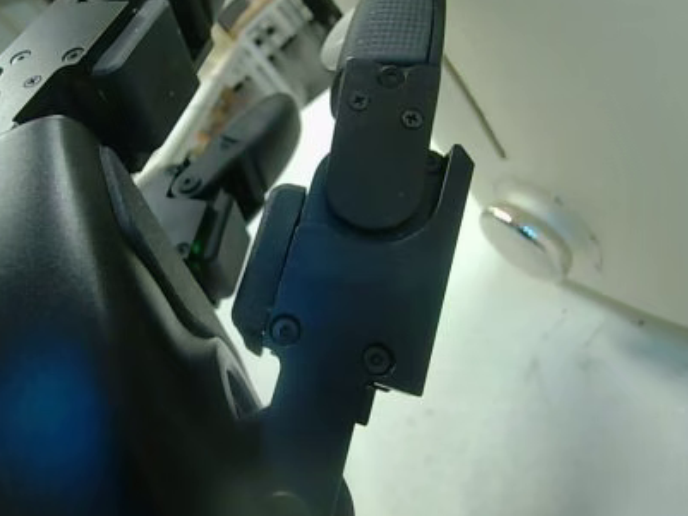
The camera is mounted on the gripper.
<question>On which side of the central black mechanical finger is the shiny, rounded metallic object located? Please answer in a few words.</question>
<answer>To its right.</answer>
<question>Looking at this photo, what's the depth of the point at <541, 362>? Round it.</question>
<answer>Its depth is about 16 centimetres.</answer>
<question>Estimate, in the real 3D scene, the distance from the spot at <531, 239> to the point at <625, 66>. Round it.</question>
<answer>Roughly 5 centimetres in a straight line.</answer>
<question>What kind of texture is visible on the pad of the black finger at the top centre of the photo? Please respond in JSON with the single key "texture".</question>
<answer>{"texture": "fine grid of small raised bumps"}</answer>
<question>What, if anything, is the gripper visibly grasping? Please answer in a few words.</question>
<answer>Nothing visible.</answer>
